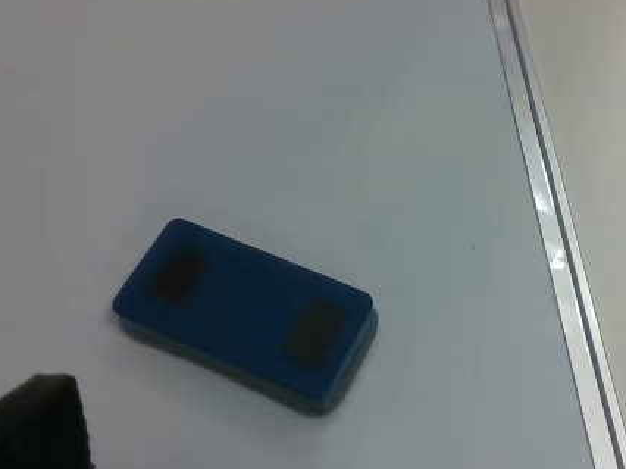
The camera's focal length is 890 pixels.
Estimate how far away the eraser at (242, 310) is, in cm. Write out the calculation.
Actual span ~ 11.1 cm
Edges: (139, 264), (360, 364)
Span in pixels = sqrt((360 - 139)**2 + (364 - 264)**2) = 243 px
Depth = focal length * actual span / span in pixels = 890 * 11.1 / 243 = 40.7 cm
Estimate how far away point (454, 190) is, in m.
0.472
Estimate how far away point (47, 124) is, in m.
0.489
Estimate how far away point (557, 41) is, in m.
0.540
